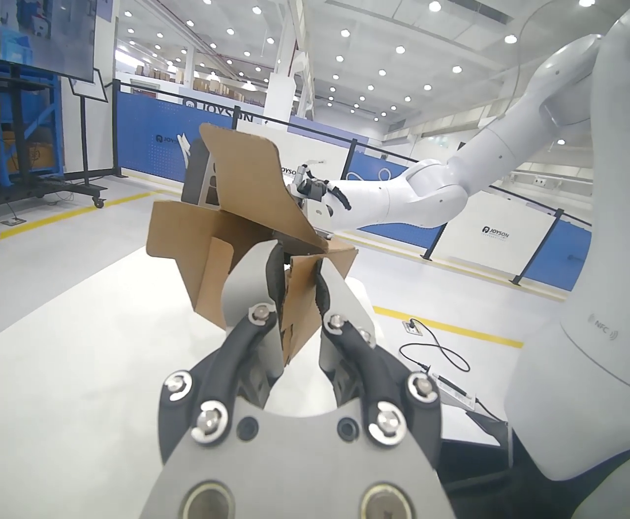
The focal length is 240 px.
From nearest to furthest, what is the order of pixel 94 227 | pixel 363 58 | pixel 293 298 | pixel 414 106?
pixel 293 298 < pixel 94 227 < pixel 363 58 < pixel 414 106

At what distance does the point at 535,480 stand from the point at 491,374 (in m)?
1.222

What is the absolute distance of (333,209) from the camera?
0.360 m

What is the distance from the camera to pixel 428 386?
0.222ft

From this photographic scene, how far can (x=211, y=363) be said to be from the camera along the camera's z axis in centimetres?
7.3

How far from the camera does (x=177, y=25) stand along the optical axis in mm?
3877

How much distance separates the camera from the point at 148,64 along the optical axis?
3.774 metres

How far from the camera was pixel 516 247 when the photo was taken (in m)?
3.047

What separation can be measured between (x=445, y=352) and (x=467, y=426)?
1.016 metres

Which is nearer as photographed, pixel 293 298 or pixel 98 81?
pixel 293 298

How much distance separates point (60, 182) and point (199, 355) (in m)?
2.683

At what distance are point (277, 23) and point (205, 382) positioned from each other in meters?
5.857

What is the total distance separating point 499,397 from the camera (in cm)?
125.3

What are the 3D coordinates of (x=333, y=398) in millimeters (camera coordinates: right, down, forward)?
(49, 201, 346)

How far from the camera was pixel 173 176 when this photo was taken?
308.8cm

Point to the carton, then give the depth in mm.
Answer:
(247, 186), 123 mm

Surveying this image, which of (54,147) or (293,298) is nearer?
(293,298)

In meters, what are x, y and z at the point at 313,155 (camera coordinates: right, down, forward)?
(0.149, -1.291, 2.788)
